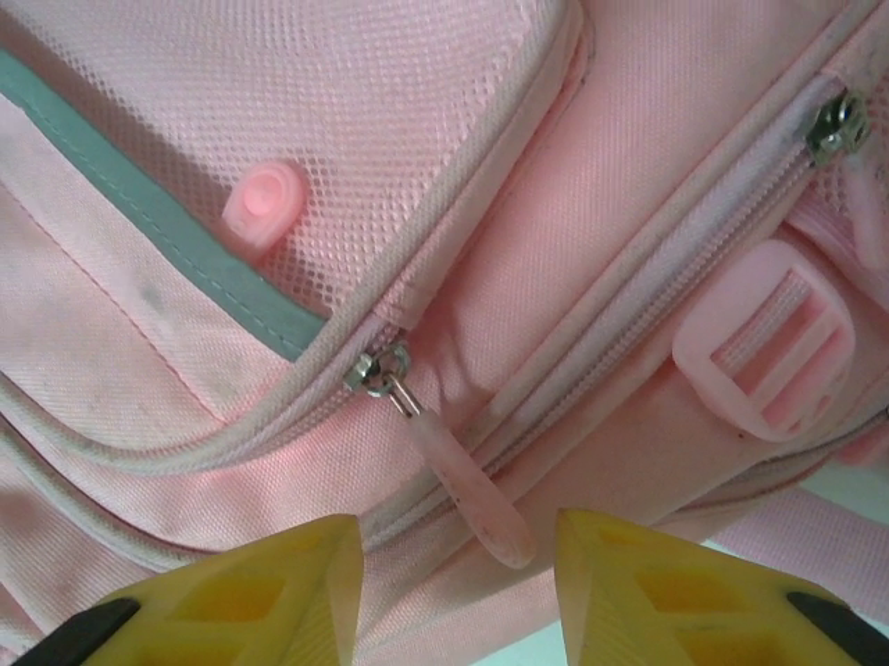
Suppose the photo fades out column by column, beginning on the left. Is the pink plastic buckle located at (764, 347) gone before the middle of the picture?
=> no
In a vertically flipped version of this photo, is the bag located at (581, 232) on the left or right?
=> right
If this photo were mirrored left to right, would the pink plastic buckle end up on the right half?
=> no
